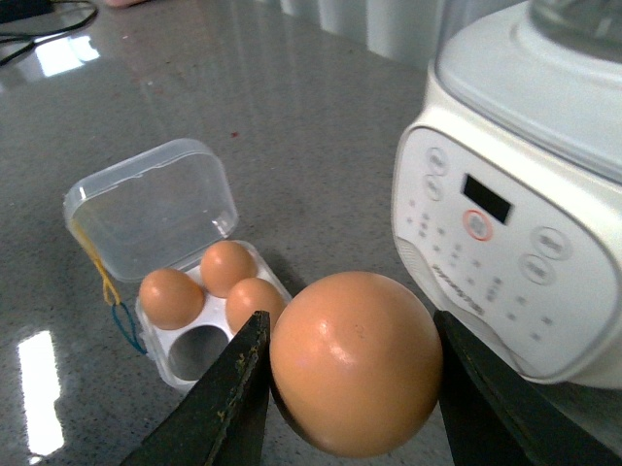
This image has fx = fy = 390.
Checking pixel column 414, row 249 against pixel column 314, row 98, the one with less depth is pixel column 414, row 249.
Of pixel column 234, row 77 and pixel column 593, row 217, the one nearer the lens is pixel column 593, row 217.
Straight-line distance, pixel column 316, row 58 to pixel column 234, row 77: 0.137 metres.
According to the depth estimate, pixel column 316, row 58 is 0.635 metres from the camera.
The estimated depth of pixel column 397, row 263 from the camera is 0.330 metres.
